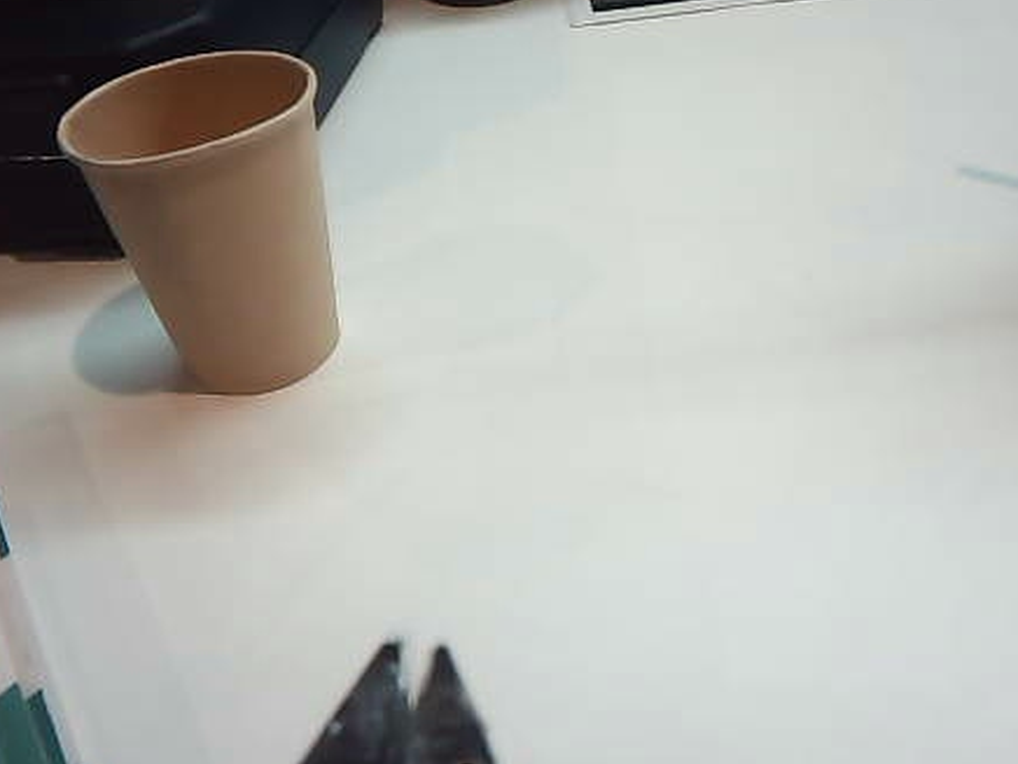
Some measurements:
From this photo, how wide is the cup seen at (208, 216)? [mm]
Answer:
Approximately 61 millimeters.
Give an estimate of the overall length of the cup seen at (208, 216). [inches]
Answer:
Approximately 4.3 inches.
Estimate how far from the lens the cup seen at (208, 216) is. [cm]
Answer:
30.4 centimeters or so.
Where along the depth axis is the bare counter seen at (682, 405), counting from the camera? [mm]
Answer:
Close to 320 millimeters.
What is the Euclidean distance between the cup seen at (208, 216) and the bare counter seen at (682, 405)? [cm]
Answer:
Around 15.0 centimeters, point to point.
